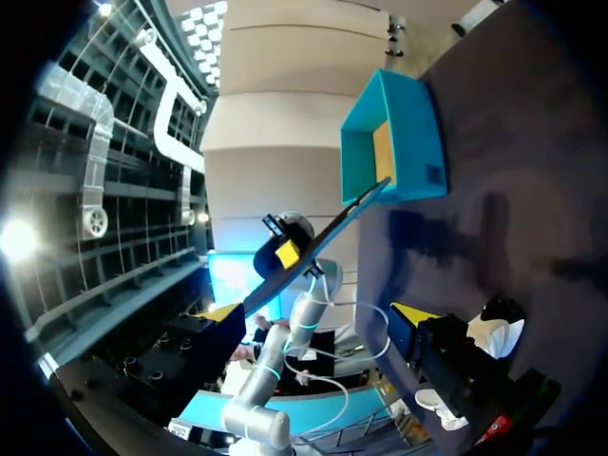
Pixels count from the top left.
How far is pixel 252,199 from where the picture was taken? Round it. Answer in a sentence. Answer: Its depth is about 178 centimetres.
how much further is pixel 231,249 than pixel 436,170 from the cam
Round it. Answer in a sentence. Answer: I'd say 161 centimetres.
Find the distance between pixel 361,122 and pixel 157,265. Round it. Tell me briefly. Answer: Roughly 640 centimetres in a straight line.
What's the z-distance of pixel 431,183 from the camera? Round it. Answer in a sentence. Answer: Pixel 431,183 sits about 35 centimetres away.
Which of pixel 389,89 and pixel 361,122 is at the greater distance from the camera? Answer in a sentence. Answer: The more distant is pixel 361,122.
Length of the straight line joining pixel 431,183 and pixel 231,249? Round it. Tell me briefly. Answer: About 199 centimetres, straight-line.
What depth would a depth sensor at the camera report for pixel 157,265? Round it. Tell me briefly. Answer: Around 449 centimetres.
